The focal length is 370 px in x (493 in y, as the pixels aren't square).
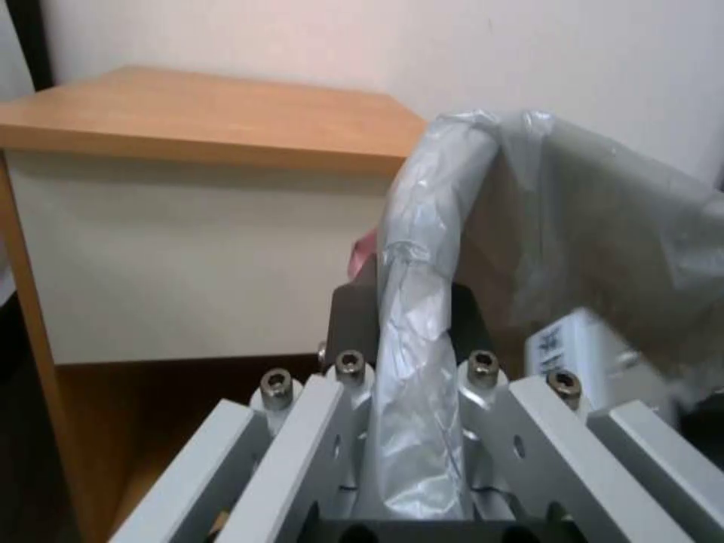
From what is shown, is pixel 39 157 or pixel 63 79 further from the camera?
pixel 63 79

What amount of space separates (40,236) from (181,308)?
0.348 feet

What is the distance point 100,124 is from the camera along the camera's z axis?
26.8 centimetres

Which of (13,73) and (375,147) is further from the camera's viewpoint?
(13,73)

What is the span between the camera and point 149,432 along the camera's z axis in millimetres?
538

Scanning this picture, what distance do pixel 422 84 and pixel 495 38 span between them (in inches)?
5.43

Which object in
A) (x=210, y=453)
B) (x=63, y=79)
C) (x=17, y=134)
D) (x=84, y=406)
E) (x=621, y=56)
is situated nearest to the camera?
(x=210, y=453)

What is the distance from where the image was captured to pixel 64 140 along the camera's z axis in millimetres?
245

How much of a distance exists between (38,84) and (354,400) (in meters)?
0.624

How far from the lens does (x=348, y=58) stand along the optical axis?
592mm

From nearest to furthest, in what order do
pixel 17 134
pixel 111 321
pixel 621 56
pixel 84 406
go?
pixel 17 134 → pixel 111 321 → pixel 84 406 → pixel 621 56

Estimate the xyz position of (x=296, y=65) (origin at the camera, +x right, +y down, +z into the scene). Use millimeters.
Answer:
(-107, -243, 580)

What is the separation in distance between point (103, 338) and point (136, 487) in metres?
0.252

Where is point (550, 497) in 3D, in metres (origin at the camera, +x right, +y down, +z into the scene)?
(0.037, 0.034, 0.072)

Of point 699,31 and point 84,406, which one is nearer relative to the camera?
point 84,406

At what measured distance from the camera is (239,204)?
0.295 m

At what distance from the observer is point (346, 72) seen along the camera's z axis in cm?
59.9

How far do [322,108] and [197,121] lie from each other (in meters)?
0.163

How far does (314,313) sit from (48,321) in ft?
0.713

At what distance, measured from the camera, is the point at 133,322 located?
31.1 centimetres

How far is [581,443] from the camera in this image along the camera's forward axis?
70mm

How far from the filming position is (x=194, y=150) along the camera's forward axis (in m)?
0.263

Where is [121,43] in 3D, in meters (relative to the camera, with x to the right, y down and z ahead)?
(-0.349, -0.246, 0.524)
